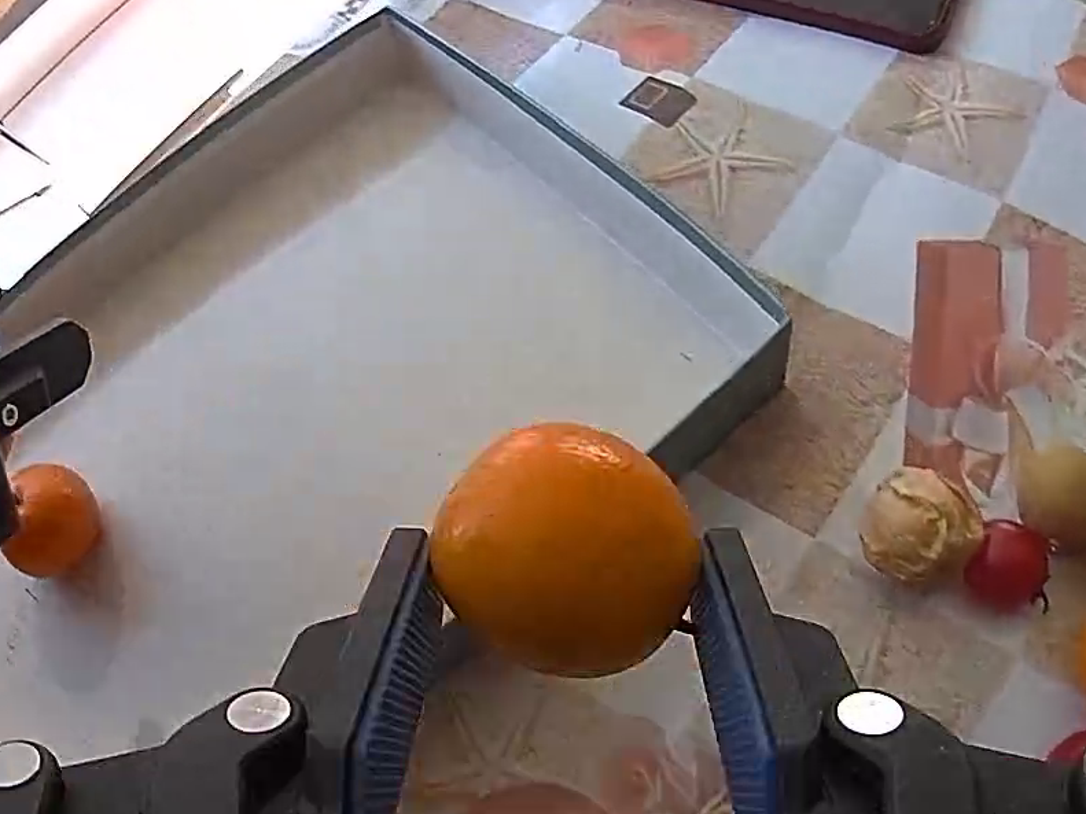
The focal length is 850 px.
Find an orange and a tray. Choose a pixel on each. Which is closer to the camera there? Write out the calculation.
Orange: at (564, 547), depth: about 9.9 cm
Tray: at (420, 276), depth: about 27.9 cm
Depths: 9.9 < 27.9
Closer: orange
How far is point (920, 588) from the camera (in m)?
0.196
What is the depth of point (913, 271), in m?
0.245
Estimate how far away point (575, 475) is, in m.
0.104
